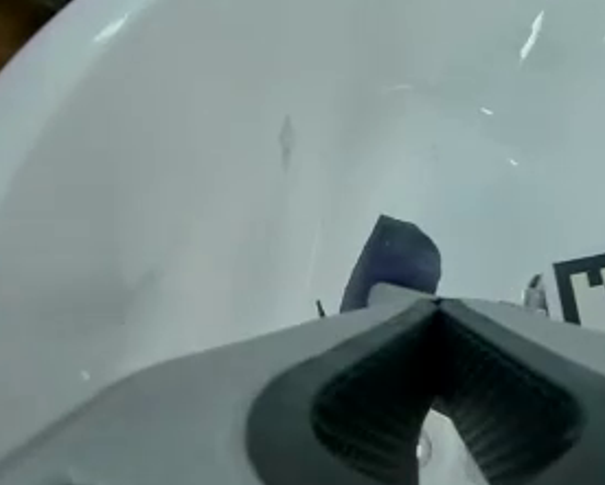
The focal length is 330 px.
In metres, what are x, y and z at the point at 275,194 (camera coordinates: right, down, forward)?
(-0.031, -0.051, 0.375)

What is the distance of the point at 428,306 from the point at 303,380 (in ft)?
0.152

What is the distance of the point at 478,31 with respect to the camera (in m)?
0.550

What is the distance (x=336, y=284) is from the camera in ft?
1.752

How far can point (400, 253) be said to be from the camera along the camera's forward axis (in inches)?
9.85

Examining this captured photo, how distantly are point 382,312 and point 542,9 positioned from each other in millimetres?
791

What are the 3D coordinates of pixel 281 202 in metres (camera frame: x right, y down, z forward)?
(-0.024, -0.044, 0.397)

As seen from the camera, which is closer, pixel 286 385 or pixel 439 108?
pixel 286 385

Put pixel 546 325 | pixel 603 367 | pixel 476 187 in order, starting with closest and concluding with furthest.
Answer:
pixel 603 367
pixel 546 325
pixel 476 187

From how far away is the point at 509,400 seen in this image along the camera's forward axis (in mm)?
72

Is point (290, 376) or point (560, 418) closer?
point (560, 418)

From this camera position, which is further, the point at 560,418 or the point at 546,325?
the point at 546,325

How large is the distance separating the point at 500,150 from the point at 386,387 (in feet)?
2.209

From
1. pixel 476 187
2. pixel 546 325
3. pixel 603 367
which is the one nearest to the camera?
pixel 603 367

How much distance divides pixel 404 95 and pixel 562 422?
2.330 ft

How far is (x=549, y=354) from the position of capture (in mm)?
65

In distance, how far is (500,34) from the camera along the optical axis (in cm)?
53.3

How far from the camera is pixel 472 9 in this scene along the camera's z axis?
1.739 ft

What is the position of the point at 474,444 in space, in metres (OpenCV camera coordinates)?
(0.050, 0.071, 0.099)

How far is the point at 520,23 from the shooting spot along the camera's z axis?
1.647ft

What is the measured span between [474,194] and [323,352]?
620mm

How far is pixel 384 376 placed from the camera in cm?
8.8
